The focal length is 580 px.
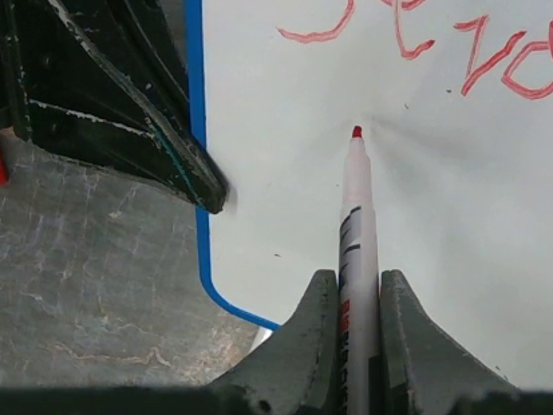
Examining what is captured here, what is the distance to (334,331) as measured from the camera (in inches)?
3.98

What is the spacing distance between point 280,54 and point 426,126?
0.053m

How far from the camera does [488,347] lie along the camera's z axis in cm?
23.2

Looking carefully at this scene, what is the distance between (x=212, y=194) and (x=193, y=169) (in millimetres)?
13

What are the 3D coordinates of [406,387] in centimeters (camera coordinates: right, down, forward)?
(1.7, 2.3, 7.3)

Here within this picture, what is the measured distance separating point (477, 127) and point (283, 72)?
2.62 inches

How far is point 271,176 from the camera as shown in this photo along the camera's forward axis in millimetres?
228

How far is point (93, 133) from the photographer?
24.4cm

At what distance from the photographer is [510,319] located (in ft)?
0.715

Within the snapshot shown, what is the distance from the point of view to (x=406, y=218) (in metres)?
0.212

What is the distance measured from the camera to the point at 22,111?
0.238 meters

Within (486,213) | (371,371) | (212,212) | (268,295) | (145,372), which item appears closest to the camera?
(371,371)

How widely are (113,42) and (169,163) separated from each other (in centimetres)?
4.9

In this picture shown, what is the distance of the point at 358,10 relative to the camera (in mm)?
170

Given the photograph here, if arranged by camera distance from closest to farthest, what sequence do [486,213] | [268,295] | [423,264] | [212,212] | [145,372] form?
[486,213] < [423,264] < [212,212] < [268,295] < [145,372]

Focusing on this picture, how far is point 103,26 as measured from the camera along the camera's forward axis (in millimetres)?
215

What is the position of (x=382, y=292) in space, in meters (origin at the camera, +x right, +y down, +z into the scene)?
(0.023, 0.019, 0.124)

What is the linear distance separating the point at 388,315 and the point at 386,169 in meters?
0.103

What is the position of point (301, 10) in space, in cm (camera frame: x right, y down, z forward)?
(0.8, -6.0, 17.8)

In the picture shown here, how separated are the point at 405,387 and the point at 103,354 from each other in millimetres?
296

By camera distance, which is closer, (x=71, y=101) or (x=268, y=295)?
(x=71, y=101)

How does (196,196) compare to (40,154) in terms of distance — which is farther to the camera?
(40,154)

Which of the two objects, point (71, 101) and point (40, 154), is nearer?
point (71, 101)
